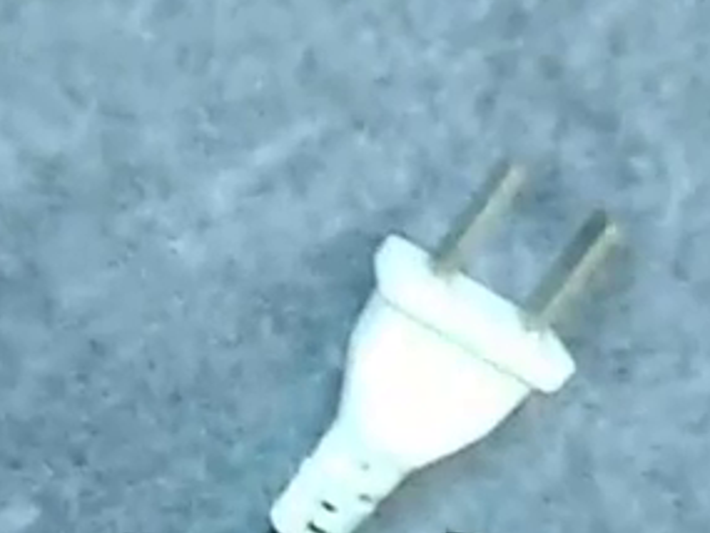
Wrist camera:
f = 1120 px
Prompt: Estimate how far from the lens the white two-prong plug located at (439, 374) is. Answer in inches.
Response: Approx. 5.1in

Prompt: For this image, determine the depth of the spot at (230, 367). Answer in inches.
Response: Approx. 5.4in

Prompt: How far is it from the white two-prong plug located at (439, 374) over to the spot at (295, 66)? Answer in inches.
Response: Approx. 1.5in

